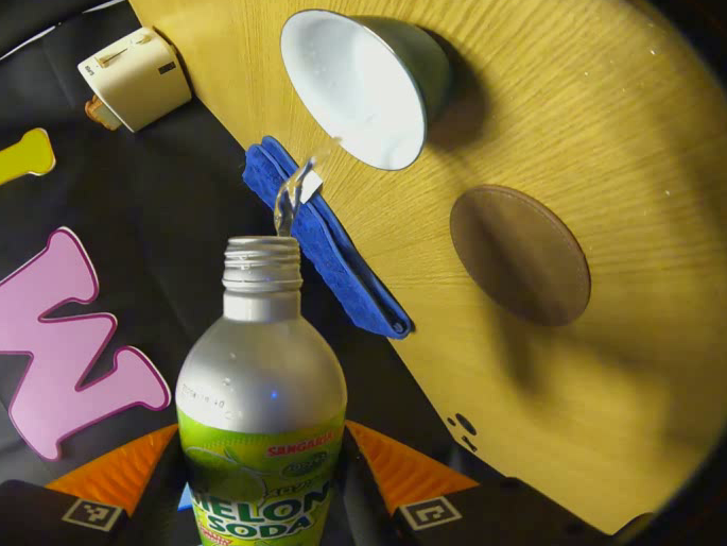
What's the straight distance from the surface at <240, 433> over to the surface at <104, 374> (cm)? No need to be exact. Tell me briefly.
Just about 46cm.

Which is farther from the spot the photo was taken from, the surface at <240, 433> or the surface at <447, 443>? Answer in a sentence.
The surface at <447, 443> sits farther back.

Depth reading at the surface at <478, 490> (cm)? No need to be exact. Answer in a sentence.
Its depth is about 8cm.

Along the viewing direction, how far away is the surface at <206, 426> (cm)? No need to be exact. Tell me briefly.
Somewhere near 9cm.

